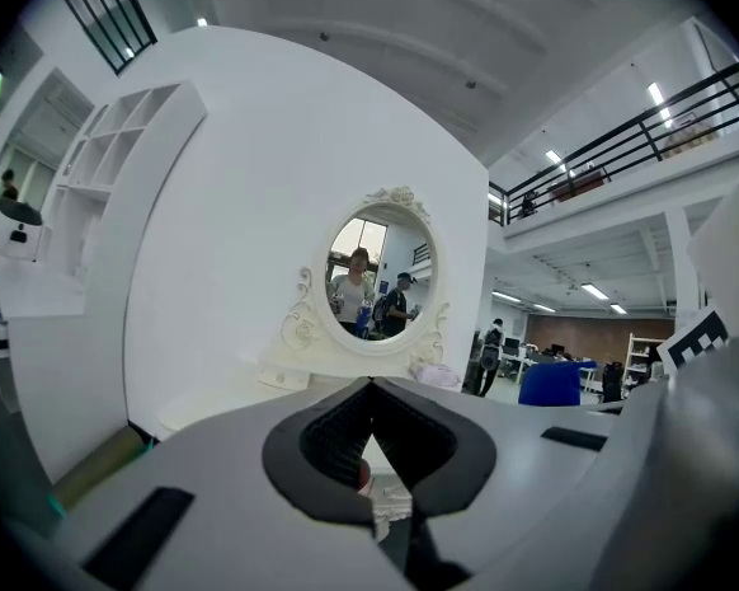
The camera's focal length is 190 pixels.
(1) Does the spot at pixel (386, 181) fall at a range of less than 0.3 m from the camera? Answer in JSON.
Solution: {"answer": false}
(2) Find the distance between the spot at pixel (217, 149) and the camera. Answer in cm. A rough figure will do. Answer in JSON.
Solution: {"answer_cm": 60}
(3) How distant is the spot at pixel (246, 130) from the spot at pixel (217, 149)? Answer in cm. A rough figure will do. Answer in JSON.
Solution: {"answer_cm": 16}
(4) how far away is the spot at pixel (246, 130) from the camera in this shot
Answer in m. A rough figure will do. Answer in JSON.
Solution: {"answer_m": 0.62}
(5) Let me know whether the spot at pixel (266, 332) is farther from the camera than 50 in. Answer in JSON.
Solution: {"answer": false}
